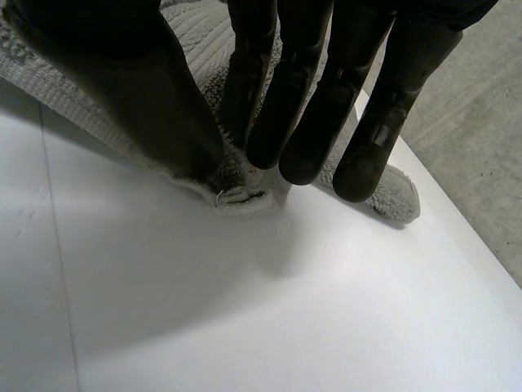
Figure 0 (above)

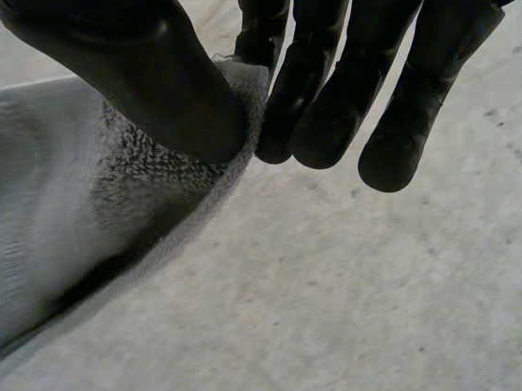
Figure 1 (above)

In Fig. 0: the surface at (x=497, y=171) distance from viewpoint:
0.46 meters
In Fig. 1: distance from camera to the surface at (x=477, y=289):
0.54 meters
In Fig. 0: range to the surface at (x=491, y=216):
0.47 meters
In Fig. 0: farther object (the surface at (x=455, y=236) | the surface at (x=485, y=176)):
the surface at (x=485, y=176)
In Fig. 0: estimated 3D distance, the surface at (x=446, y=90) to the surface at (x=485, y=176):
0.15 meters
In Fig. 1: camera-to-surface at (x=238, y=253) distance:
0.55 meters
